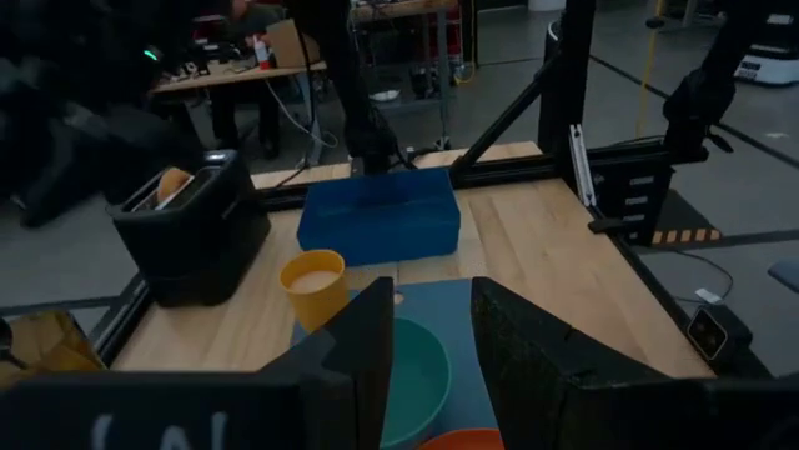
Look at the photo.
### How far must you still advance to be level with the small orange cup (centimeters)?
36.8 cm.

